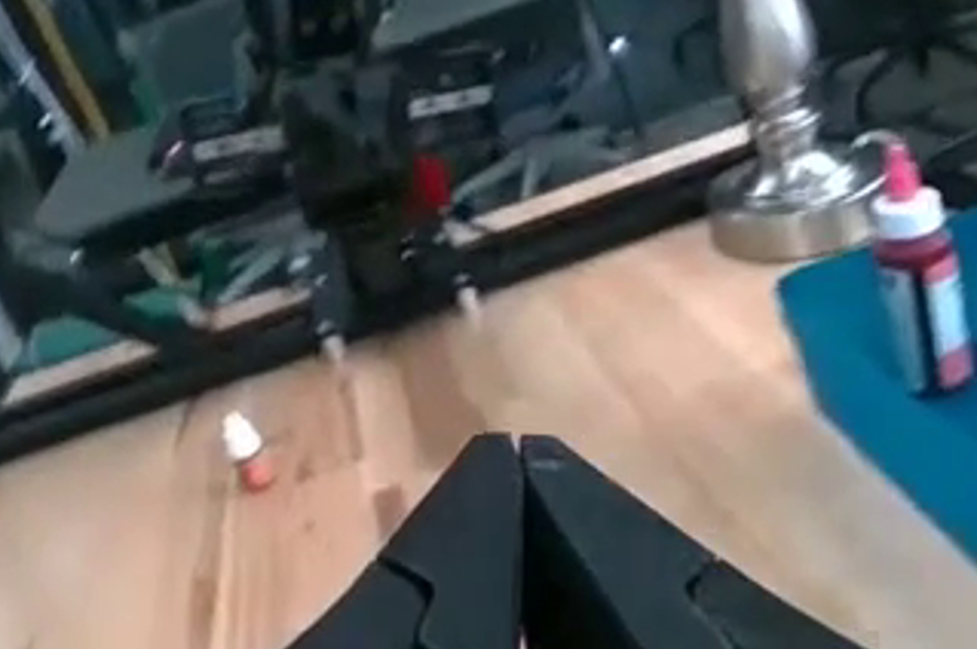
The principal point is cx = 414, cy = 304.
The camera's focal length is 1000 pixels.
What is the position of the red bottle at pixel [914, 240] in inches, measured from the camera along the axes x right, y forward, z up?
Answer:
(8.6, 17.5, 1.1)
